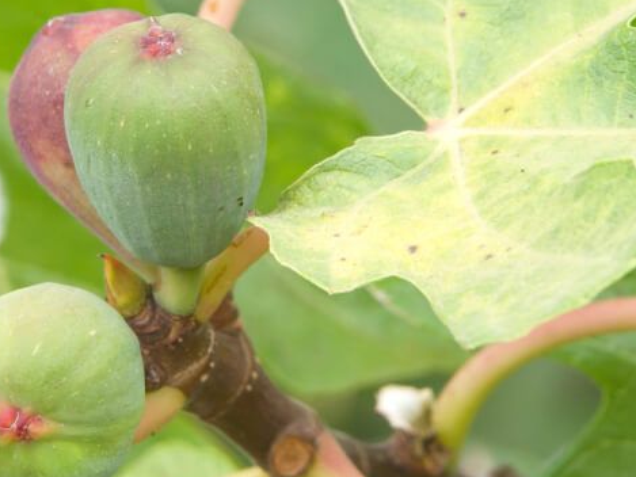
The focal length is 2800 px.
I'd like to know the width of the unripe fig at pixel 168,137. I need it in cm.
Answer:
3.1cm
How far away does the fig with purple blush at pixel 49,106 sit from the point where this was shot, in cm?
Answer:
49.2cm
